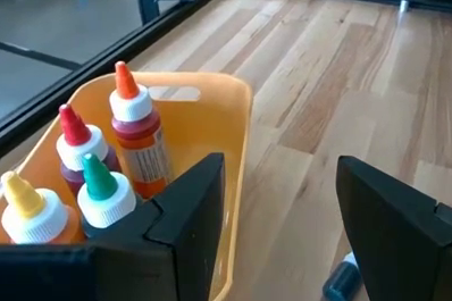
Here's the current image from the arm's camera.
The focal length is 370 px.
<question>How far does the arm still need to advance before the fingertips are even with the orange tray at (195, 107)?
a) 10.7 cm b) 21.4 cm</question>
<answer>b) 21.4 cm</answer>
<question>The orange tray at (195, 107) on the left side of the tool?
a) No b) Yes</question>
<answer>b) Yes</answer>
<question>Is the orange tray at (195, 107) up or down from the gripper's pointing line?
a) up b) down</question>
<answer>b) down</answer>
